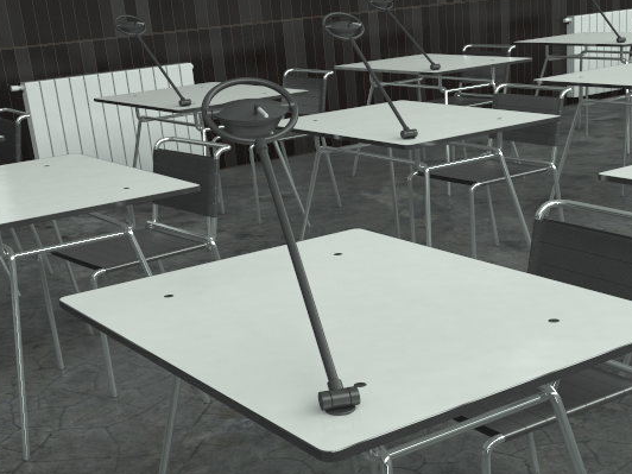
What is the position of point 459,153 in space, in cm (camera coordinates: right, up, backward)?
(92, 53, -680)

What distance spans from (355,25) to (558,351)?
7.88ft

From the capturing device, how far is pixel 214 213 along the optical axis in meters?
3.32

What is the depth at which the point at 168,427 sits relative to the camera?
6.76ft

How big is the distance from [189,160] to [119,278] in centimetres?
126

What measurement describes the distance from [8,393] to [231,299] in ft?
5.52

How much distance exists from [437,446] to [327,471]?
0.31 metres

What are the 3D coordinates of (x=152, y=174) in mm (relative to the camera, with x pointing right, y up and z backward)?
(-486, 186, -3173)

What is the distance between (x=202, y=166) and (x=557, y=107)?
150 cm

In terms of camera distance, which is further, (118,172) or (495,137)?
(495,137)

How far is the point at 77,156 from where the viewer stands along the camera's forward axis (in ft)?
11.8

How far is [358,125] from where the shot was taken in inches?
151

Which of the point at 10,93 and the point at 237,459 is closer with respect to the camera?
the point at 237,459

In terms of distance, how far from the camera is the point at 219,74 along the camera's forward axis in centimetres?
674

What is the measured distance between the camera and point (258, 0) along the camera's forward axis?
6813 mm

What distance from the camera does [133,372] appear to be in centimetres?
341

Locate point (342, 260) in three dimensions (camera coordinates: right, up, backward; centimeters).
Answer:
(5, -5, -208)

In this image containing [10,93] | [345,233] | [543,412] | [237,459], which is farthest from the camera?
[10,93]

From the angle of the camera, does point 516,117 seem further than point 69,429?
Yes

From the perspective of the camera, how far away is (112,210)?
587cm

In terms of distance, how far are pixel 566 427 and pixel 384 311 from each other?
351 mm

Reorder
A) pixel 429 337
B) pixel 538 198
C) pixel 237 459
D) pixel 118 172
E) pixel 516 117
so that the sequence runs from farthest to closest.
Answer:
pixel 538 198
pixel 516 117
pixel 118 172
pixel 237 459
pixel 429 337

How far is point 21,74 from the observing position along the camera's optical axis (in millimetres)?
6041
